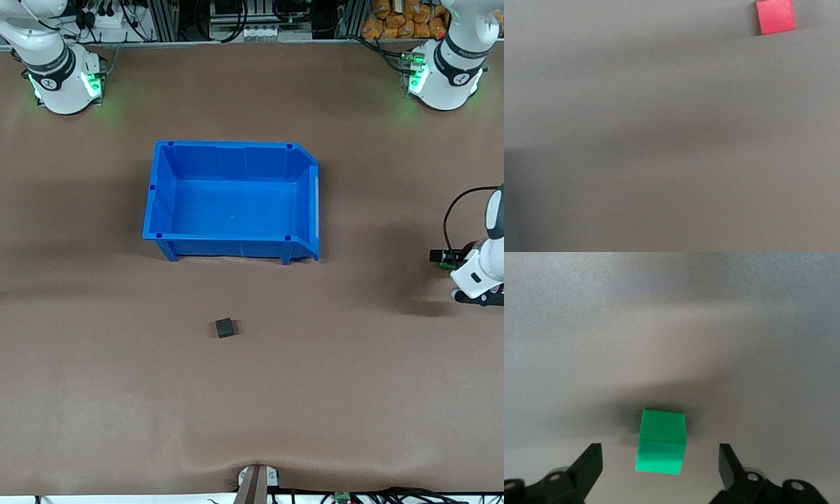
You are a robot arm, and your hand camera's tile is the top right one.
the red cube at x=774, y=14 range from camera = 44.3 cm
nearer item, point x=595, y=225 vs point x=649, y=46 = point x=649, y=46
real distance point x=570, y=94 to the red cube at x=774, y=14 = 25.3 cm
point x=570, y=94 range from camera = 54.4 cm
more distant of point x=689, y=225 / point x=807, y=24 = point x=689, y=225
